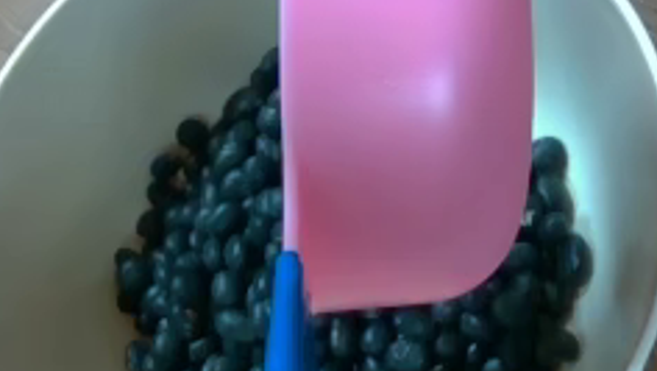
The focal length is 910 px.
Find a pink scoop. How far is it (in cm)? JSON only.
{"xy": [405, 37], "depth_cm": 12.4}
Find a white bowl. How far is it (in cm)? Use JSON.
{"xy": [132, 59], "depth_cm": 24.6}
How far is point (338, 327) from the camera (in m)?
0.228
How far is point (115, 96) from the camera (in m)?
0.248
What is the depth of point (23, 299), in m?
0.234
